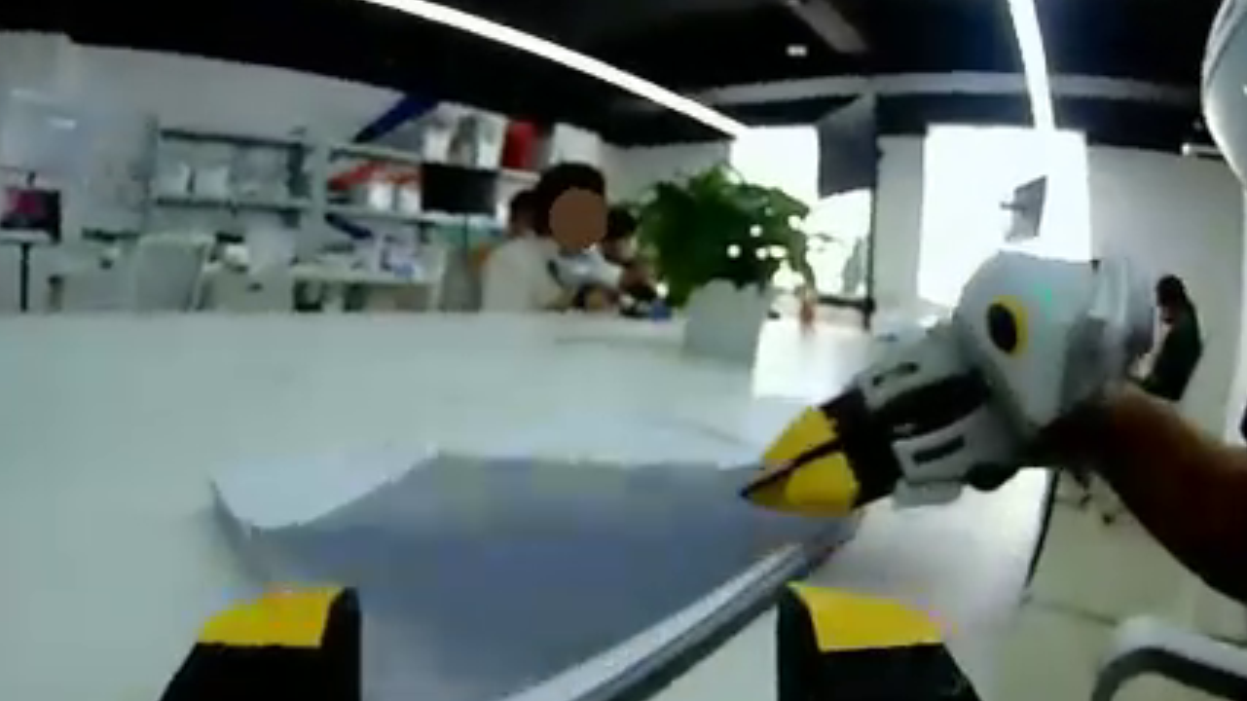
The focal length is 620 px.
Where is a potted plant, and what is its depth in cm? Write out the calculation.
Pixel: (722, 235)
Edge pixels: (702, 172), (764, 320)
Span in the image = sqrt((764 - 702)^2 + (320 - 172)^2) = 160 px
Actual span: about 26.1 cm
Depth = focal length * actual span / span in the image = 620 * 26.1 / 160 = 101.1 cm
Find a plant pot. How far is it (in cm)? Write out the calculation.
Pixel: (722, 311)
Edge pixels: (687, 313), (761, 328)
Span in the image = sqrt((761 - 687)^2 + (328 - 313)^2) = 76 px
Actual span: about 12.6 cm
Depth = focal length * actual span / span in the image = 620 * 12.6 / 76 = 102.8 cm
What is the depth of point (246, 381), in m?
0.551
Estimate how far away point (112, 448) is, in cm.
31.4
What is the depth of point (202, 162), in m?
4.410
